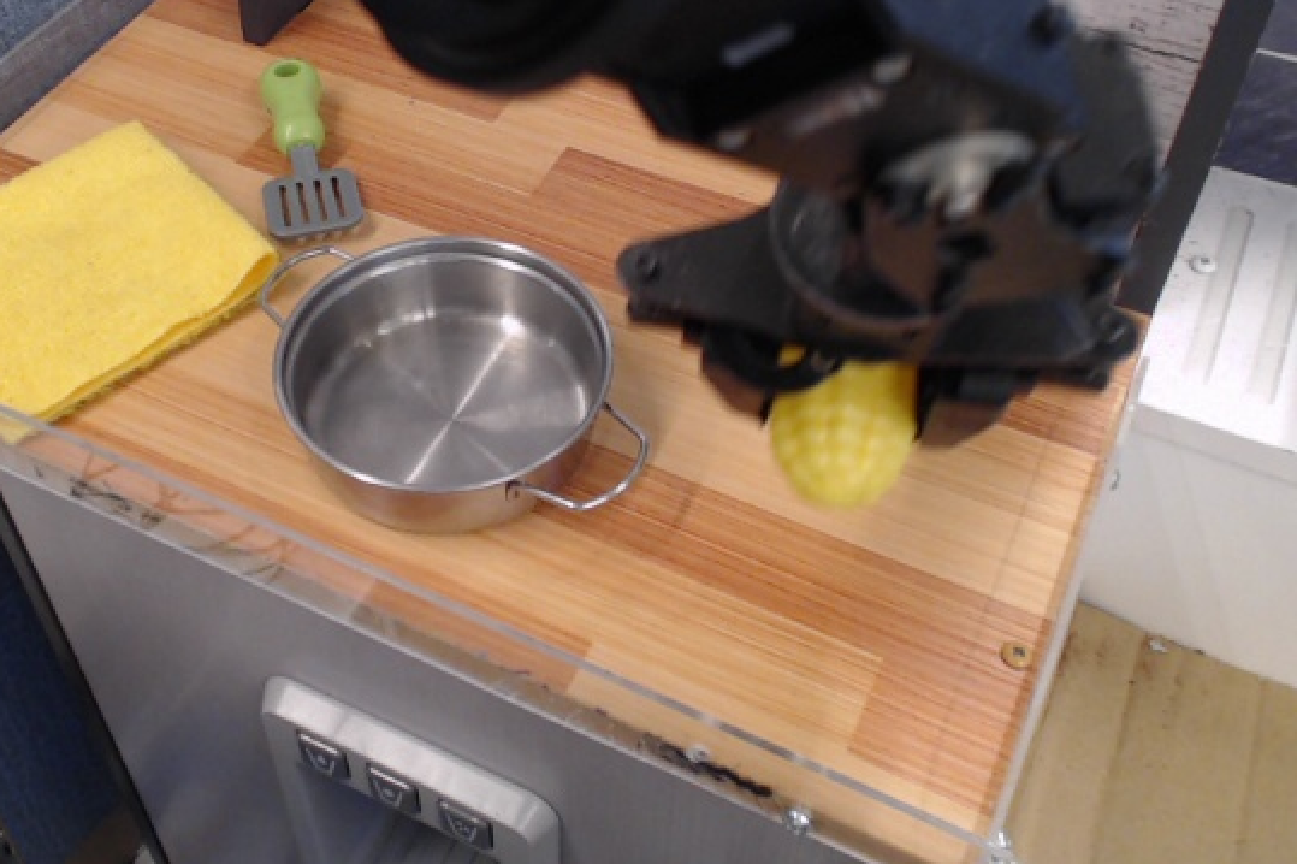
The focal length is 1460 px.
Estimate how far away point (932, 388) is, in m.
0.310
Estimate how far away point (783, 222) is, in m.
0.257
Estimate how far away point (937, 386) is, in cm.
31.0
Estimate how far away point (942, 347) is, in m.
0.291
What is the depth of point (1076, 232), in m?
0.222
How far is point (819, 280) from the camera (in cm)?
25.3
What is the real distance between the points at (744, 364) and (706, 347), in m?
0.009
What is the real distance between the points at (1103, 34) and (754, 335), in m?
0.112
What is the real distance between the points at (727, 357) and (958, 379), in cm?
4.8
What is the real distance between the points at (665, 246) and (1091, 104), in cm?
10.4
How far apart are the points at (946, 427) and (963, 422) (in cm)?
0.8
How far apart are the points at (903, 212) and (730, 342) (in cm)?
12.8
